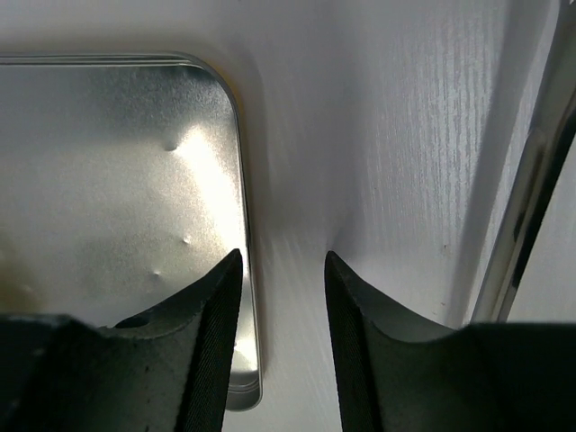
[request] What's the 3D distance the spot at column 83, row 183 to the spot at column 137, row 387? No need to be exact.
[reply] 13 centimeters
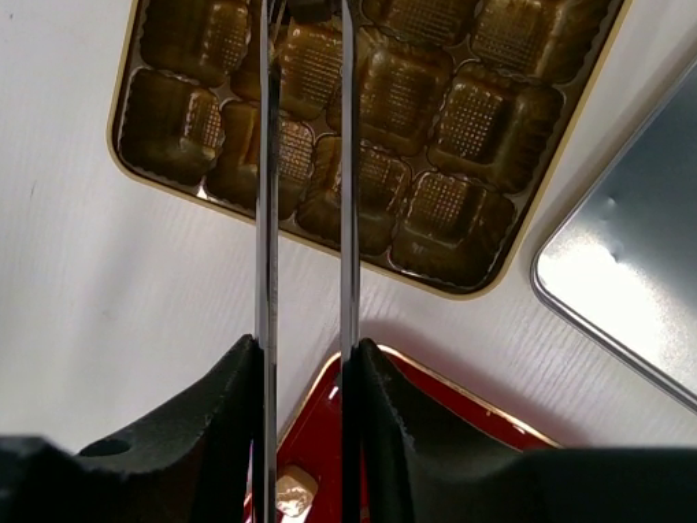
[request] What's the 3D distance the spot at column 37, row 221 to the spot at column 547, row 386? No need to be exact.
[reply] 30 centimeters
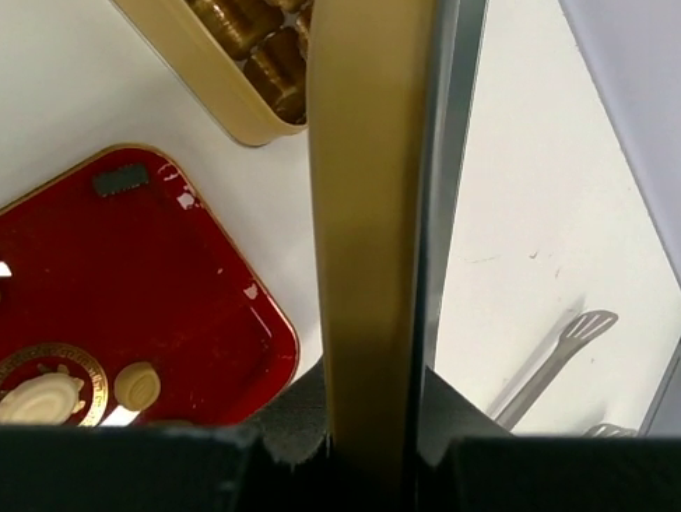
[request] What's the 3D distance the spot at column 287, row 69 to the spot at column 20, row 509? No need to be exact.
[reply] 33 centimeters
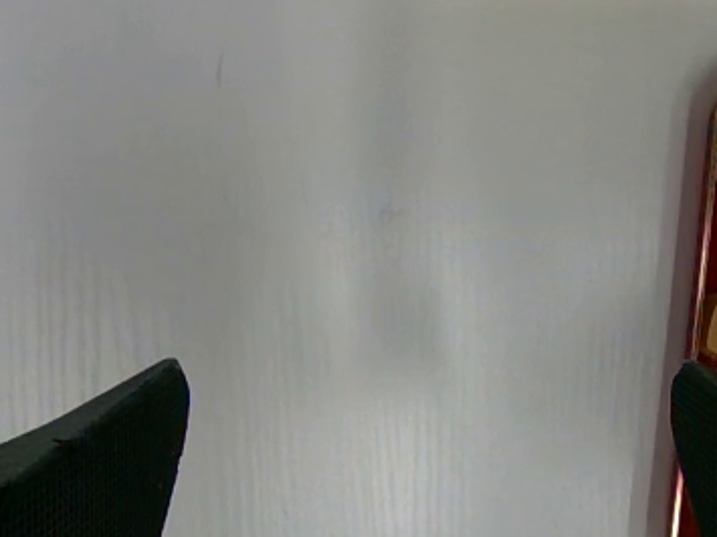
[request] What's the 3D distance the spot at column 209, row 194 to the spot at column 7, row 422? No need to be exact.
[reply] 11 centimeters
